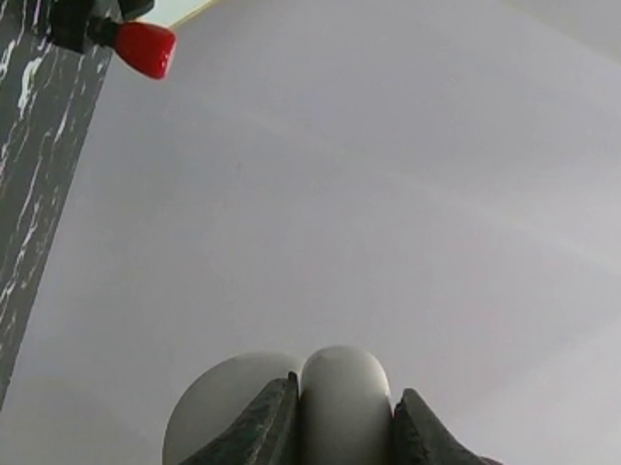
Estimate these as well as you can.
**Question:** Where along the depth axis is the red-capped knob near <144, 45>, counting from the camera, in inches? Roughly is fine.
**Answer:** Approximately 18 in.

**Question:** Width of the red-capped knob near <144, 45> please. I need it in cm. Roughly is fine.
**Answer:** Just about 4 cm.

